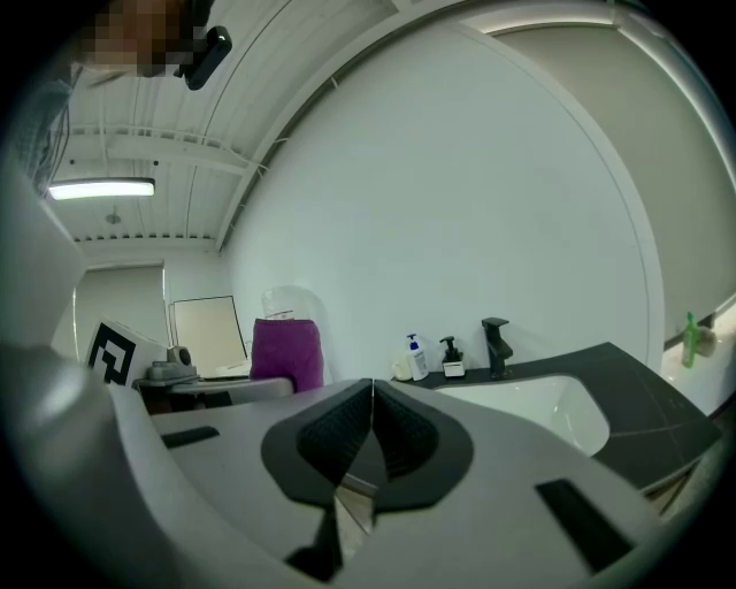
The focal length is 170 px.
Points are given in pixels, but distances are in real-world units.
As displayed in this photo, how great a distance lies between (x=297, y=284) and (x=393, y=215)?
799 mm

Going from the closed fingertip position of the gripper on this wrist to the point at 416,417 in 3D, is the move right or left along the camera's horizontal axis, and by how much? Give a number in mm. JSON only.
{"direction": "right", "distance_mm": 27}

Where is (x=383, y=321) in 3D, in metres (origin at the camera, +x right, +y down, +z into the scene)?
(0.060, 0.124, 0.768)

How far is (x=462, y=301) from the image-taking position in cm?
57.0

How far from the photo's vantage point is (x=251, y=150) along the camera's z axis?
1.218 metres

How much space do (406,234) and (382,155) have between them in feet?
1.384

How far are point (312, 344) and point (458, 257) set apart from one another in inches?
22.78

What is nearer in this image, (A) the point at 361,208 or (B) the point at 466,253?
(B) the point at 466,253

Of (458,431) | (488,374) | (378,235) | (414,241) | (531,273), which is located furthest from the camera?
(378,235)

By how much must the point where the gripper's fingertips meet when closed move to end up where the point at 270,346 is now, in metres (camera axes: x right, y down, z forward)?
(-0.081, -0.006, 0.032)

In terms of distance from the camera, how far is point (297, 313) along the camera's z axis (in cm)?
97.0

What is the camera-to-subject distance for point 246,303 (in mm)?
1897

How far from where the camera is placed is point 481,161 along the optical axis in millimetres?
470

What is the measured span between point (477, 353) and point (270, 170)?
2149 mm

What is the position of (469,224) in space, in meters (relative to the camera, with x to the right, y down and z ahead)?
(0.345, -0.239, 0.531)

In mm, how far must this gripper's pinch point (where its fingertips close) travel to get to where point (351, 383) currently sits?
10

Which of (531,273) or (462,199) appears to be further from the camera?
(462,199)

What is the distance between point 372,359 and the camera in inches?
32.46

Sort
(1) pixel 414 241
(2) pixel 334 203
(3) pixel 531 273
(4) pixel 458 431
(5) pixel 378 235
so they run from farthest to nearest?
(2) pixel 334 203 > (5) pixel 378 235 > (1) pixel 414 241 > (3) pixel 531 273 > (4) pixel 458 431

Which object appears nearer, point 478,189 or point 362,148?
point 478,189

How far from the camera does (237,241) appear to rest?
2.034m

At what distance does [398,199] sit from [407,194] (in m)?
0.044

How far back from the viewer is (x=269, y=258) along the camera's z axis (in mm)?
1395

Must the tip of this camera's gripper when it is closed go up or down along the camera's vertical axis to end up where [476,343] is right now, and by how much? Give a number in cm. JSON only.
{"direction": "down", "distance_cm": 12.3}

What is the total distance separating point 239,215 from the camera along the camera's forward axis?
1.958 metres

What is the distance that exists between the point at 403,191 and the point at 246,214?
207.6 centimetres

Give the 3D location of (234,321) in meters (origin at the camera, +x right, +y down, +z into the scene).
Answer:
(-2.144, 0.436, 2.317)
